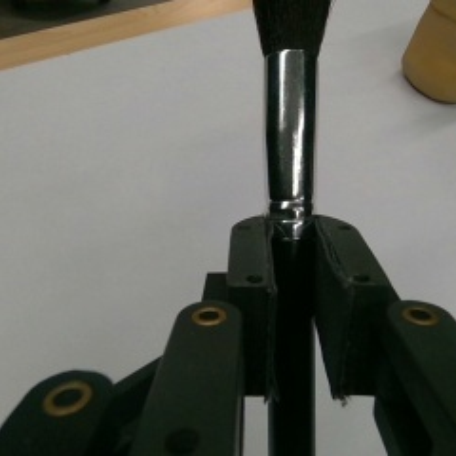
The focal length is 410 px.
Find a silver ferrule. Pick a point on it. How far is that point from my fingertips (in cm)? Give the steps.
Where the fingertips would meet: pixel (284, 255), depth ≈ 11.4 cm
Silver ferrule: pixel (289, 63), depth ≈ 8.7 cm
Forward = object depth − fingertip depth = 8.7 − 11.4 = -2.7 cm
Right of the fingertips ≈ -0.1 cm
Down from the fingertips ≈ -4.2 cm
Distance = √(forward² + right² + down²) = √((-2.7)² + (-0.1)² + (-4.2)²) = 5.0 cm
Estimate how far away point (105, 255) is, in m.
0.237
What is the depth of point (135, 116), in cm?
31.3
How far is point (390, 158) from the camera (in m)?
0.285
